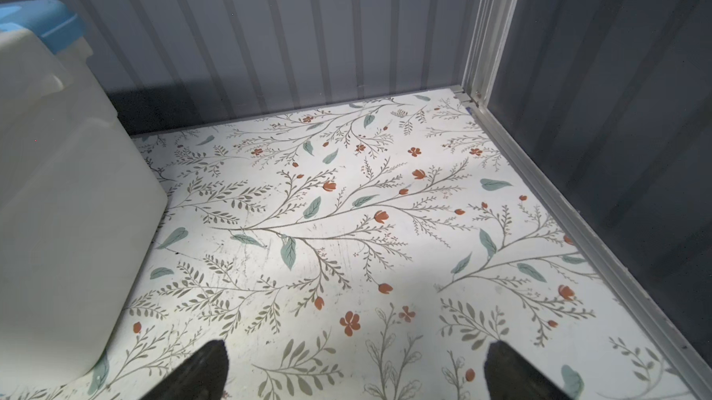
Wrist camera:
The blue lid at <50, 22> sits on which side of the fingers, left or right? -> left
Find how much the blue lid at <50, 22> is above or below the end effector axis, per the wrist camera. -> 10.9 cm up
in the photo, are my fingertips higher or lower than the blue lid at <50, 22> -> lower
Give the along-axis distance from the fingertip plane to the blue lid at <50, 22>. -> 15.4 cm
